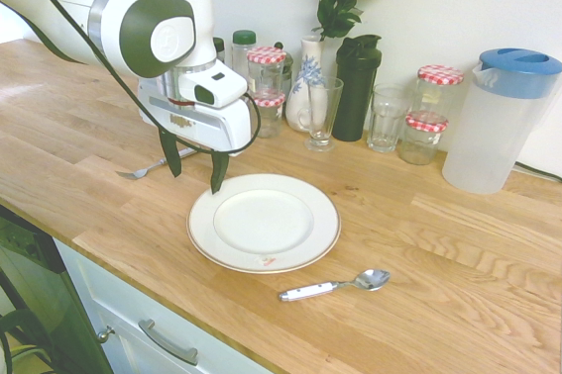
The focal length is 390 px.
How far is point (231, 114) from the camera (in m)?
0.529
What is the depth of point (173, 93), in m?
0.536
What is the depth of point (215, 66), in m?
0.539
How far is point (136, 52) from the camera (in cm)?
41.2
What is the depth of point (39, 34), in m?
0.455
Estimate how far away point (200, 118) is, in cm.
57.0
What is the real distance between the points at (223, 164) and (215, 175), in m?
0.022
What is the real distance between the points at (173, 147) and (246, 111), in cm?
16.6
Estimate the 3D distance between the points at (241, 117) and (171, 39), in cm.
14.7
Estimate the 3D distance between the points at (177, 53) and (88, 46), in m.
0.097
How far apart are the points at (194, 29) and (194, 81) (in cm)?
7.1
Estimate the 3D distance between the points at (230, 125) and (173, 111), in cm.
11.0
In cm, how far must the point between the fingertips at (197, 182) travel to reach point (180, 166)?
4.3
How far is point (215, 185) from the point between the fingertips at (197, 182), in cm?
5.5
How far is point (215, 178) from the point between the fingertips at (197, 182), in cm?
6.2
